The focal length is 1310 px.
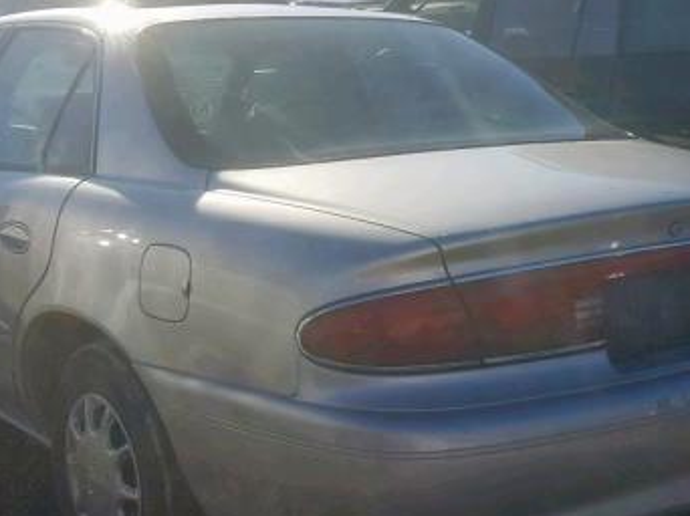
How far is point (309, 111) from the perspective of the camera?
3.72 meters

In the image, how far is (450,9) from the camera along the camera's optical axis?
313 inches

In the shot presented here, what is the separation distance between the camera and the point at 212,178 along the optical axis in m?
3.29

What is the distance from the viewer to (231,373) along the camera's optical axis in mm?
2928

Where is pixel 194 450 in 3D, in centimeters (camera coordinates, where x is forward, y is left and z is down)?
(307, 36, 46)

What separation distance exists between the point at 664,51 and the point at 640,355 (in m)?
3.36

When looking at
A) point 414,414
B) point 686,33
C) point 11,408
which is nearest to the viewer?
point 414,414

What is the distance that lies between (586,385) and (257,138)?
3.92 feet

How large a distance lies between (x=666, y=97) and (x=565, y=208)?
3141mm

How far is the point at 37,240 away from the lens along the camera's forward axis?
370 cm

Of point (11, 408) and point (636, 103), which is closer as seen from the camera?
point (11, 408)

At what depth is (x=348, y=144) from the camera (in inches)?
141

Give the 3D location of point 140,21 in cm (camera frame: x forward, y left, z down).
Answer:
(396, 62, -71)

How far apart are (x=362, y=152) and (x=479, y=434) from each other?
109 centimetres

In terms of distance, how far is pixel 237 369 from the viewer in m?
2.91

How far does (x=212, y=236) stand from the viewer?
305cm

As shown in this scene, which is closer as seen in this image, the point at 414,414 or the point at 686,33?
the point at 414,414

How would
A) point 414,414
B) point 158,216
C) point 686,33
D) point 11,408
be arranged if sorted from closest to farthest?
point 414,414 < point 158,216 < point 11,408 < point 686,33

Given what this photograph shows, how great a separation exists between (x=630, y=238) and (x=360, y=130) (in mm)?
980

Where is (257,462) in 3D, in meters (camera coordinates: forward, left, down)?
(2.88, 0.19, 0.45)

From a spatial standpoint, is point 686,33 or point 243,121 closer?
point 243,121

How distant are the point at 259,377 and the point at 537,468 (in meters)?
0.63

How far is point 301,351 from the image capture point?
277 cm
